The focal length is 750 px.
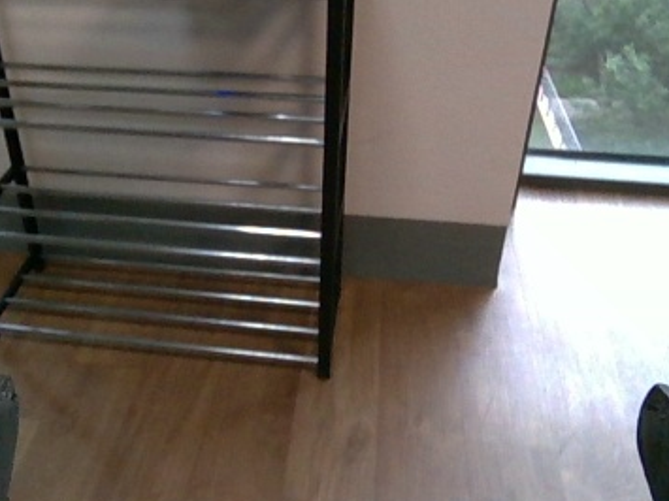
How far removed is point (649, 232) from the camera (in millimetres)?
1235

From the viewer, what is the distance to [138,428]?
848mm

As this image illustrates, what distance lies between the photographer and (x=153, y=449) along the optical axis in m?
0.827

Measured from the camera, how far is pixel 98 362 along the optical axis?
3.044 ft

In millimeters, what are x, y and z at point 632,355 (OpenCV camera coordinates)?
(375, 132, 987)

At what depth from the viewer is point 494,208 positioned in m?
1.040

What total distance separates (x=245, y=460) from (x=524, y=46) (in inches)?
23.02

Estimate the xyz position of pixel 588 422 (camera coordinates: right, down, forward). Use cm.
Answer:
(28.8, 19.6, 88.5)

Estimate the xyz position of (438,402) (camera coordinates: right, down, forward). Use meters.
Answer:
(0.120, 0.178, 0.898)

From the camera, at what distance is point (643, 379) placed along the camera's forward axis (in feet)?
3.123

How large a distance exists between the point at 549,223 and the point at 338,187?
1.721 ft

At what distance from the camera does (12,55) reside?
96.6 centimetres

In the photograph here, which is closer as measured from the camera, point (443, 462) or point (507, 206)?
point (443, 462)

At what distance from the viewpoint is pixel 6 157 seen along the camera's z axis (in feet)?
3.560

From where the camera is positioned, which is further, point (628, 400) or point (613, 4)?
point (613, 4)

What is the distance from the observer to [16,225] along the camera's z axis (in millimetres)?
1111

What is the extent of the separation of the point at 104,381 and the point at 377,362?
1.109 feet

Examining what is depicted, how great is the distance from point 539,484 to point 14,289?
0.727 metres

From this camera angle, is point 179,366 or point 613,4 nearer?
point 179,366

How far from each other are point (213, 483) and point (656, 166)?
99.4 cm

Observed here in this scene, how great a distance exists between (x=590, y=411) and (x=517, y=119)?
0.364 metres
